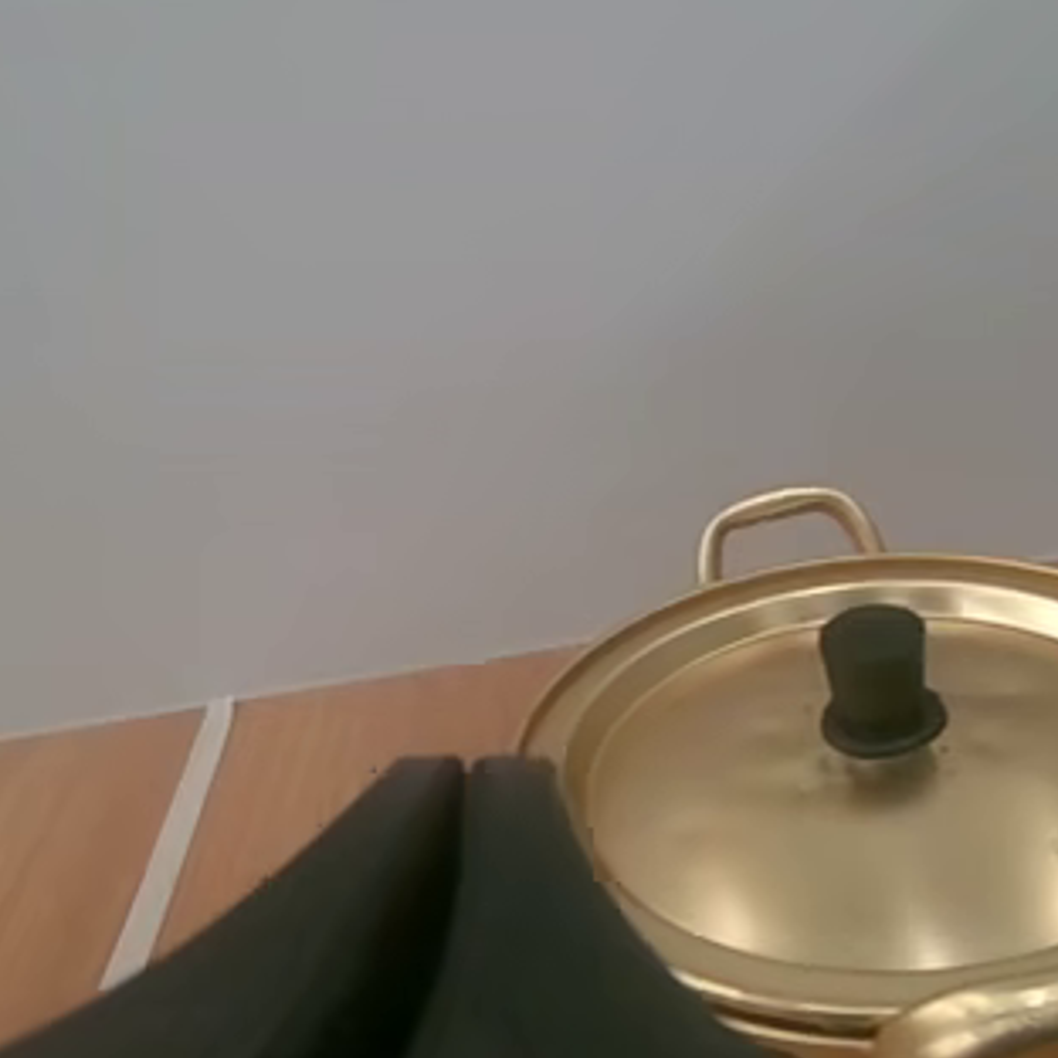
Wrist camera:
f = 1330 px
Q: What size is the small black round knob at <883, 713> along its longest edge?
A: 33 millimetres
Q: Any idea how wide the small black round knob at <883, 713> is?
A: 21 millimetres
